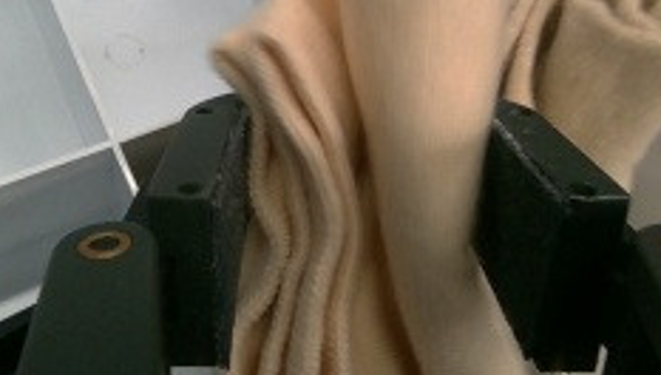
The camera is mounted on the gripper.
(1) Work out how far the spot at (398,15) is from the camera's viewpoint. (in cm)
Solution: The spot at (398,15) sits about 7.7 centimeters away.
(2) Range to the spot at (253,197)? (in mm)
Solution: About 87 millimeters.
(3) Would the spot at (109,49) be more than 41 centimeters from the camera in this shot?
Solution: No.
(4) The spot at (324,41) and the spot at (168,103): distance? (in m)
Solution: They're about 0.097 meters apart.
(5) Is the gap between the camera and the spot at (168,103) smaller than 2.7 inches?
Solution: No.
